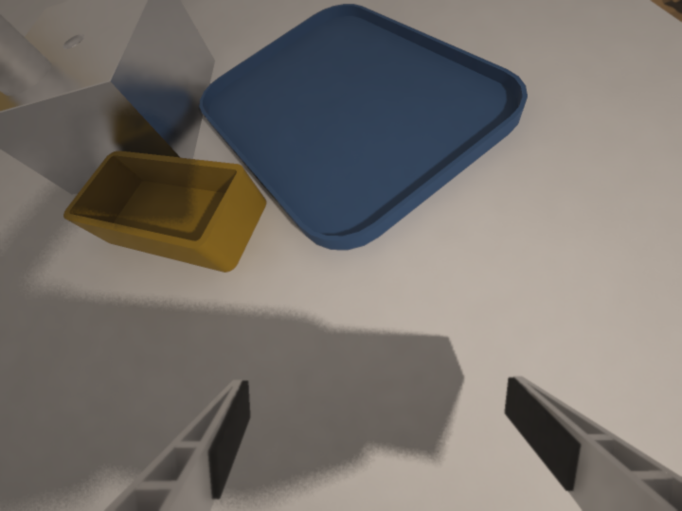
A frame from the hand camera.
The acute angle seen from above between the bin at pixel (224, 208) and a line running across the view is 18 degrees.
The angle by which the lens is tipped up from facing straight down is 30 degrees.
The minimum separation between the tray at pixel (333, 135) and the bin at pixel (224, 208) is 4 mm.
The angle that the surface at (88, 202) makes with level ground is 90 degrees.
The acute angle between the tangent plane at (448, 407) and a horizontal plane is 0 degrees.
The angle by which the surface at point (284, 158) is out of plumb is 90 degrees.
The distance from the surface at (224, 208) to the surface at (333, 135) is 88 mm.
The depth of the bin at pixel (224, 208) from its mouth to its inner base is 25 mm.
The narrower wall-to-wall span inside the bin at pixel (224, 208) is 45 mm.
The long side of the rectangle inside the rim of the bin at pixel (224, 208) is 99 mm.
